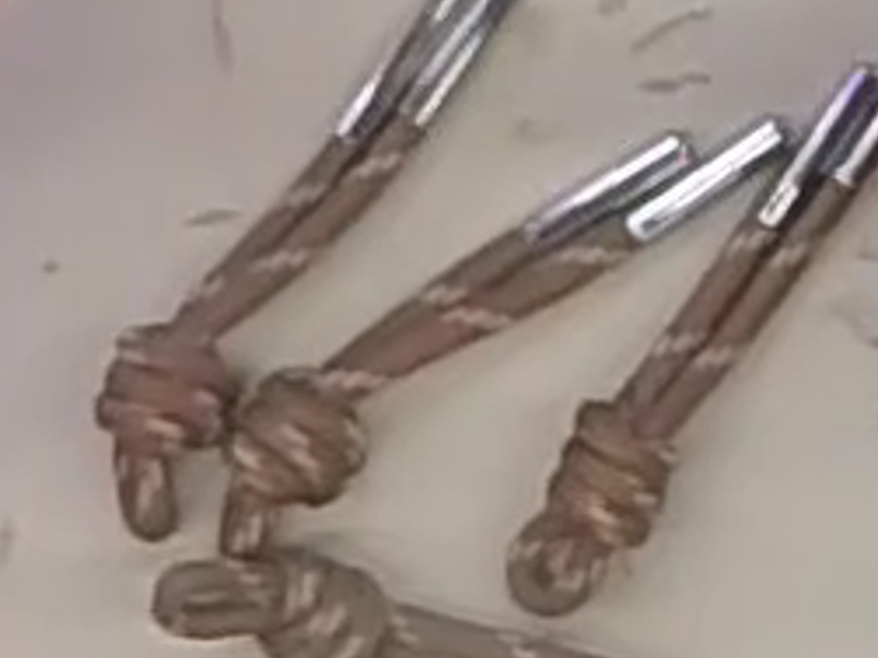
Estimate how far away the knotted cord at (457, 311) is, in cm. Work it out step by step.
Edge pixels: (219, 542), (777, 118)
Real span: about 9.2 cm
Span in the image = sqrt((777 - 219)^2 + (542 - 118)^2) = 701 px
Focal length: about 2220 px
Depth = focal length * real span / span in the image = 2220 * 9.2 / 701 = 29.1 cm
